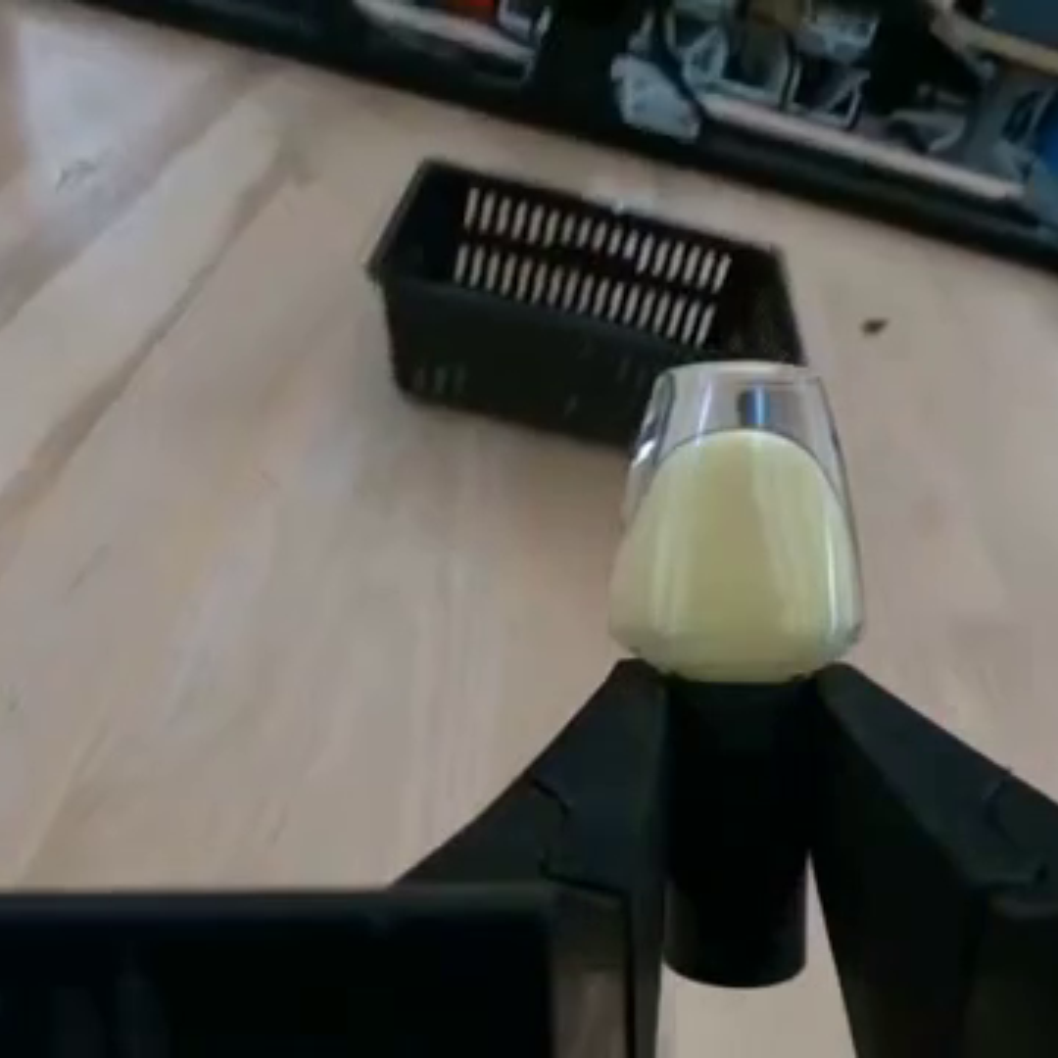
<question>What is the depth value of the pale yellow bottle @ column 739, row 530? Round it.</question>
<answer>4 inches</answer>
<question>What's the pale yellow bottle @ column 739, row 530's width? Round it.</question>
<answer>1 inch</answer>
